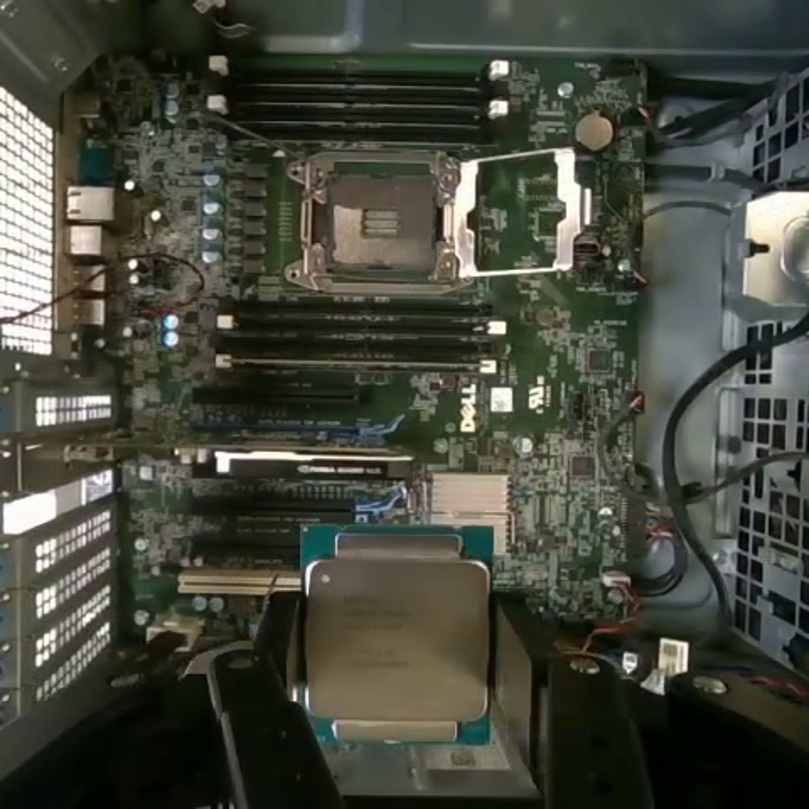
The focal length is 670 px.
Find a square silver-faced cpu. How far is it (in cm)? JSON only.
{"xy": [398, 627], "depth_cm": 15.7}
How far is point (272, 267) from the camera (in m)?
0.364
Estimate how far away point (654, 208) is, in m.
0.377
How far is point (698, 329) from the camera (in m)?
0.381
